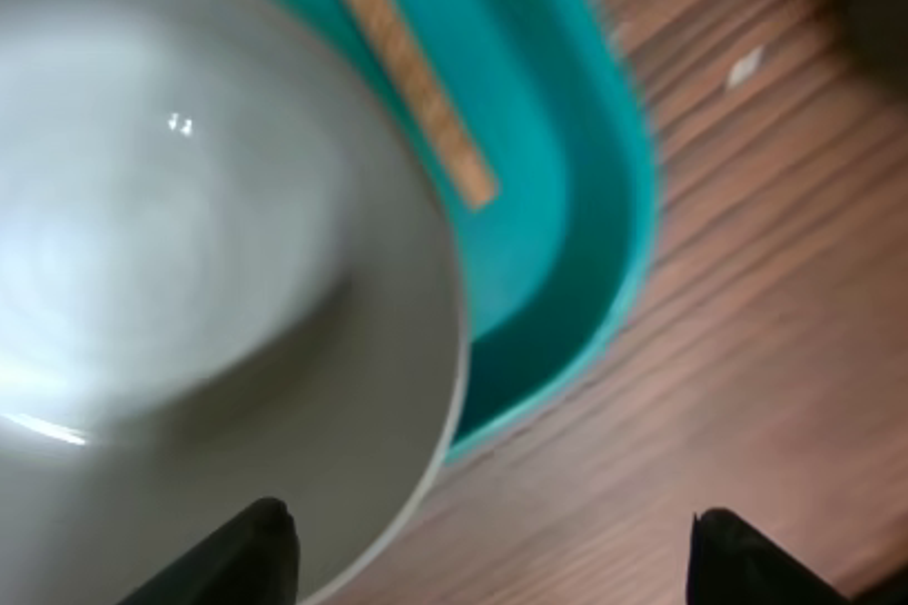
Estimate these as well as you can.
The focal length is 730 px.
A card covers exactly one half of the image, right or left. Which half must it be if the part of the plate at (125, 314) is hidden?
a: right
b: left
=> b
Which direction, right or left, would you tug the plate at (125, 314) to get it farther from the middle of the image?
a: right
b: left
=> b
